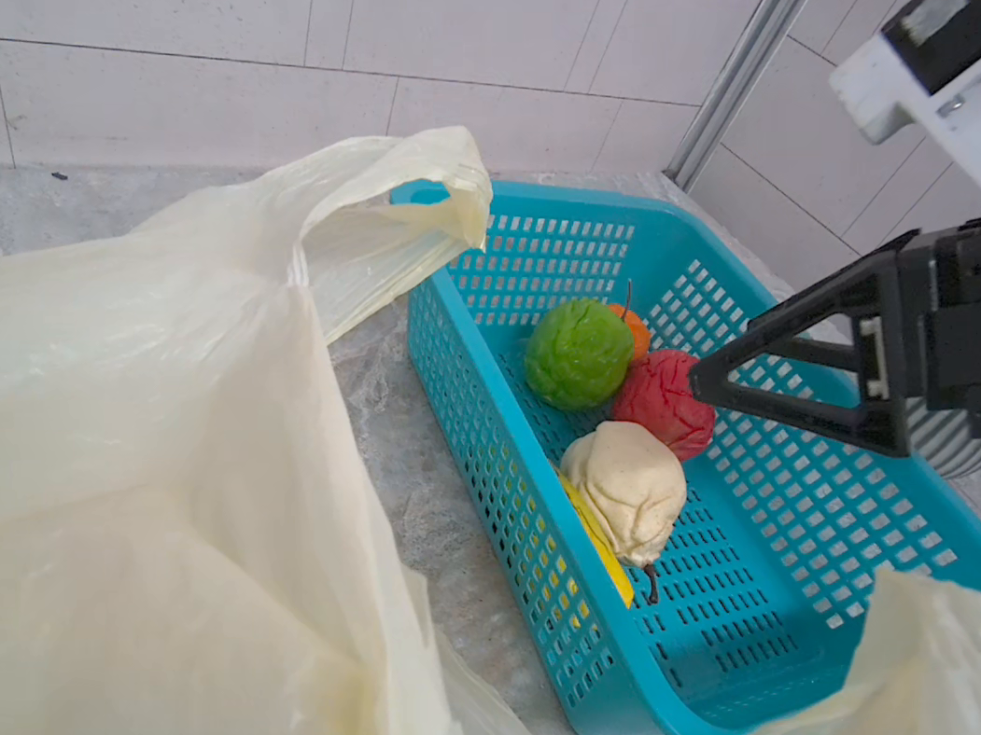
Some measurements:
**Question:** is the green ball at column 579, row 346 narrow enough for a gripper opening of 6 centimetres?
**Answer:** No

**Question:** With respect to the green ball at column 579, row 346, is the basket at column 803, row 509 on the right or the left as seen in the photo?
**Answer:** right

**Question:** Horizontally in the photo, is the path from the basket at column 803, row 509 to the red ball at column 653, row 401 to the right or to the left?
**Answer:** left

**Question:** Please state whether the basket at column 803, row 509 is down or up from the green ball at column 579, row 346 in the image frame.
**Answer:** down

